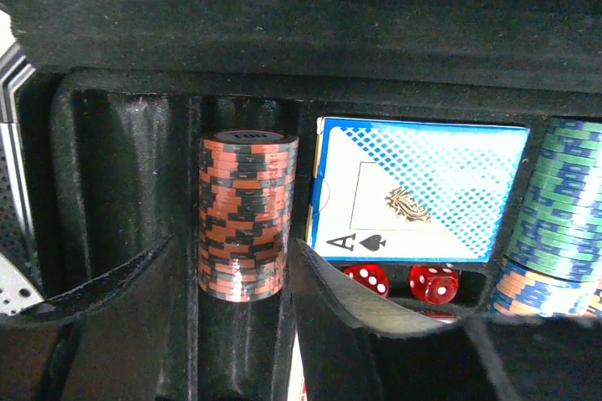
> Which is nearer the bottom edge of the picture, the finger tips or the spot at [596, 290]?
the spot at [596, 290]
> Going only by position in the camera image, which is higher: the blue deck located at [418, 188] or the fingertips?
the blue deck located at [418, 188]
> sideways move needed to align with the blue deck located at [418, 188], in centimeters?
right: 8.0
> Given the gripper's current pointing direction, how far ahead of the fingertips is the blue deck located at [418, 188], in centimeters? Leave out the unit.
2.4
